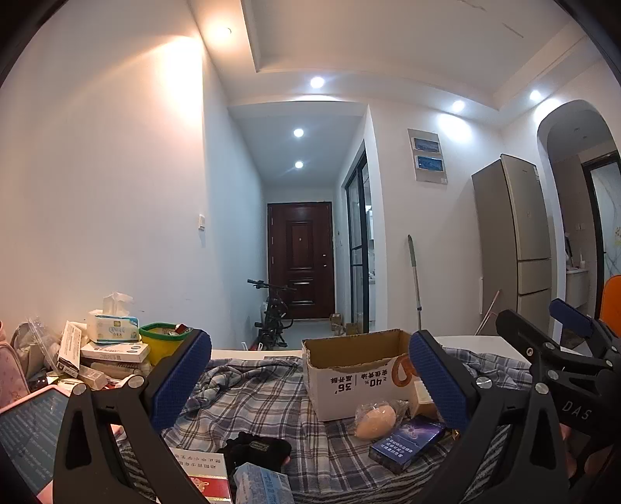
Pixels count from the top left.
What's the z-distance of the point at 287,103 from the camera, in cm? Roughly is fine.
It's roughly 179 cm from the lens.
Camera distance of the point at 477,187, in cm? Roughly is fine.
I'd estimate 168 cm.
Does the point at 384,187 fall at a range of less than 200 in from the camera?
Yes.
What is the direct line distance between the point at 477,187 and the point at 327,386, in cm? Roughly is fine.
They're about 218 cm apart.
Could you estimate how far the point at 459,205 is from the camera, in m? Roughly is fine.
Maybe 1.74 m.
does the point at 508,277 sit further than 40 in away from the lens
Yes.
